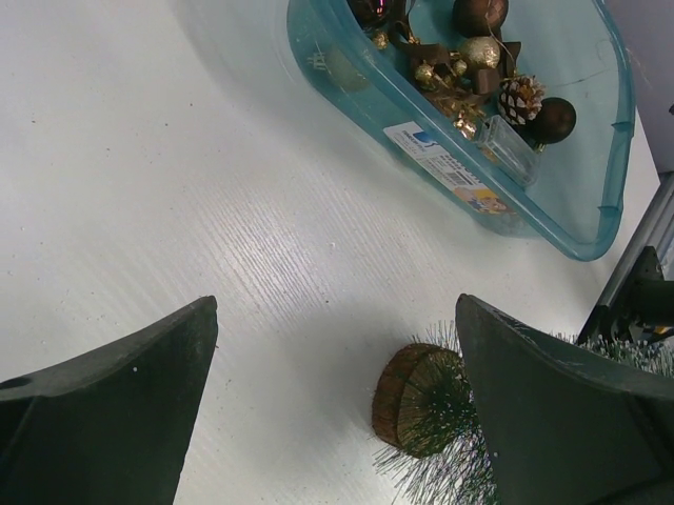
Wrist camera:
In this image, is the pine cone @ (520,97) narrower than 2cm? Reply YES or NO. NO
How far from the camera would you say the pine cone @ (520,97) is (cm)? 38.8
